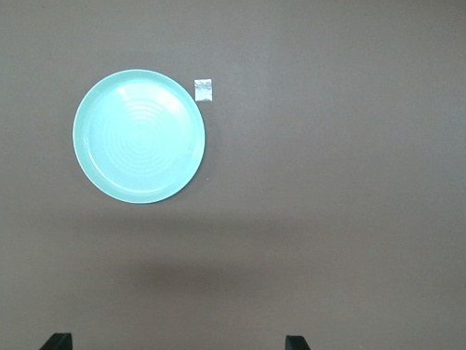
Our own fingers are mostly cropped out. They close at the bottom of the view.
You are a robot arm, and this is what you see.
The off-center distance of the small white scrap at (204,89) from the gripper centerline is 1.1 cm to the right.
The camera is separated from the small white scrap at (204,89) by 50.7 cm.
